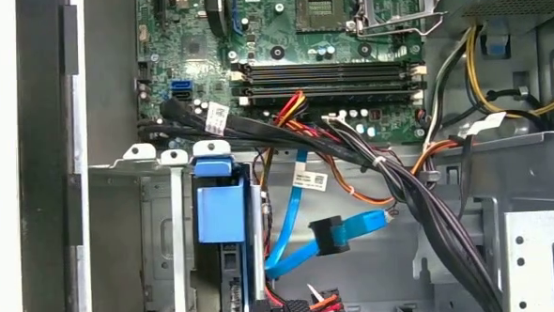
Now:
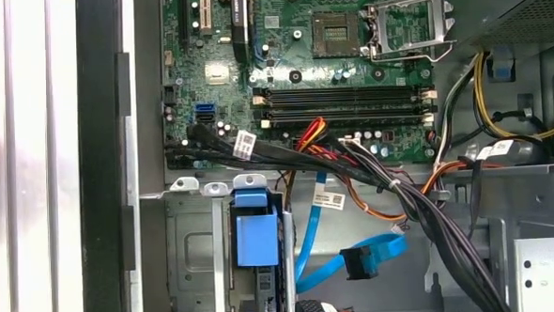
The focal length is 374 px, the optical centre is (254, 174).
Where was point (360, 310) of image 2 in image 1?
[346, 300]
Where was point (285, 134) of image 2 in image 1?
[266, 113]
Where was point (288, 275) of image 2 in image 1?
[256, 253]
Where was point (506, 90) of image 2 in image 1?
[501, 68]
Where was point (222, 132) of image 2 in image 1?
[198, 110]
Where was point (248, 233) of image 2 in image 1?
[210, 206]
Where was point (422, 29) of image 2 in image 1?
[411, 2]
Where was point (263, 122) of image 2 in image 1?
[241, 99]
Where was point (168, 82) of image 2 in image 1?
[143, 58]
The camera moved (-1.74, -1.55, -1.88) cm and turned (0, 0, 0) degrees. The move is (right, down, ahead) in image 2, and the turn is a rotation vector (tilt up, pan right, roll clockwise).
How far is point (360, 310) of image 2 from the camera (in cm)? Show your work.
In image 1: (346, 300)
Lens distortion: small
Without the rotation = (346, 300) rotated by (0, 0, 0) degrees = (346, 300)
Shift in x = 346 - 360 = -14 px
Pixels from centre = 346 - 254 = 92 px
Depth = (focal length * move right - pixels from centre * move ahead) / shift = (374 * (-1.74) - 92 * (-1.88)) / (-14) = (-650.76 - (-172.96)) / (-14) = -477.8 / (-14) = 34.1 cm
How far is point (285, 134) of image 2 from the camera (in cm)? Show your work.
In image 1: (266, 113)
Lens distortion: small
Without the rotation = (266, 113) rotated by (0, 0, 0) degrees = (266, 113)
Shift in y = 113 - 134 = -21 px
Pixels from centre = 113 - 174 = -61 px
Depth = (focal length * move down - pixels from centre * move ahead) / shift = (374 * (-1.55) - (-61) * (-1.88)) / (-21) = (-579.7 - 114.68) / (-21) = -694.38 / (-21) = 33.1 cm
